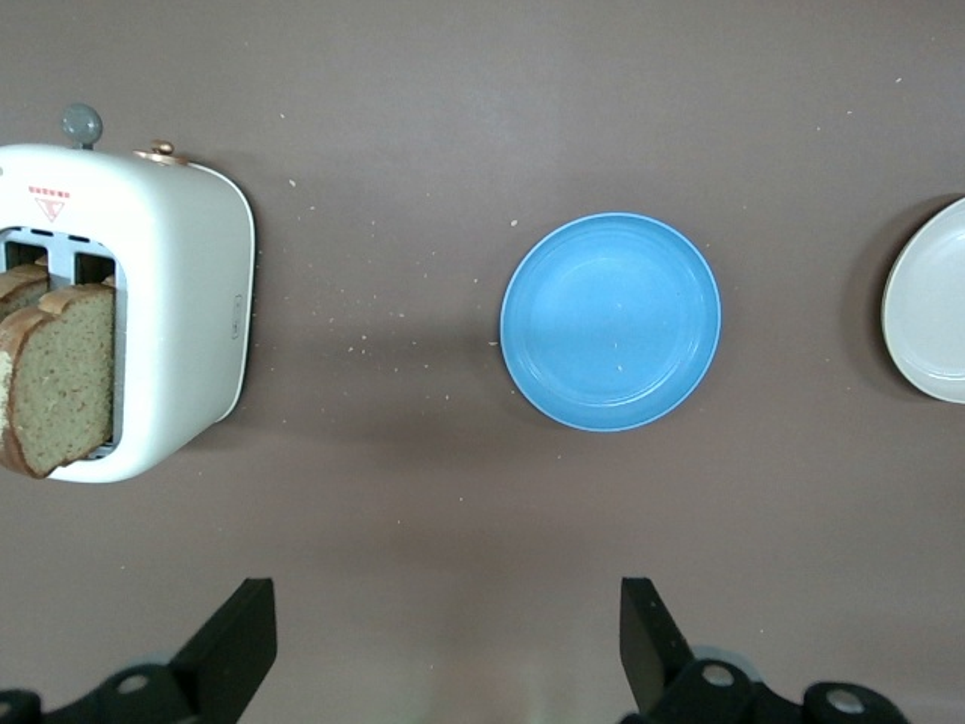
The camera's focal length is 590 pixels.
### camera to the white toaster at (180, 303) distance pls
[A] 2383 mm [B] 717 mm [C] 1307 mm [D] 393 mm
D

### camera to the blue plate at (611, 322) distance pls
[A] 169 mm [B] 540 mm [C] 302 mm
B

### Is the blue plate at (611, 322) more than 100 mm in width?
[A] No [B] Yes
B

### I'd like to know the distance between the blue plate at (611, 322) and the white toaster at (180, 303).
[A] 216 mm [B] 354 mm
B

